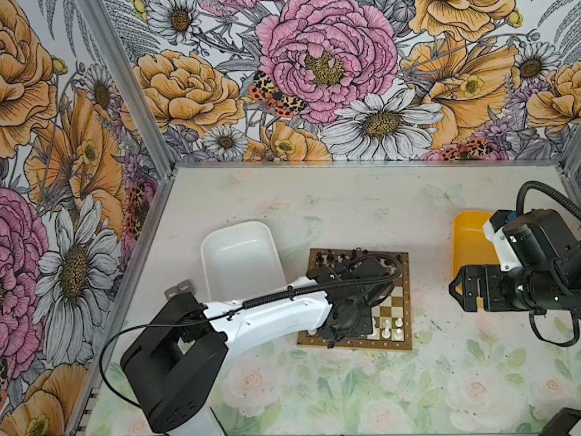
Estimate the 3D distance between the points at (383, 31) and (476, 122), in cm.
38.7
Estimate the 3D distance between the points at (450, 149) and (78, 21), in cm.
97.4
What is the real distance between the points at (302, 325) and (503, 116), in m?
0.865
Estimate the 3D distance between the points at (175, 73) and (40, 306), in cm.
60.1
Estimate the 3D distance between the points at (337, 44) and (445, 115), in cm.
36.1
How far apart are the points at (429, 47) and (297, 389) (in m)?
0.819
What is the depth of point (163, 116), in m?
1.163
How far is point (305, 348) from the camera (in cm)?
88.9
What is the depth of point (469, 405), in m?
0.821
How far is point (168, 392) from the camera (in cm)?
44.7
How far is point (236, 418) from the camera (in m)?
0.801
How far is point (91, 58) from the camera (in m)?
0.934
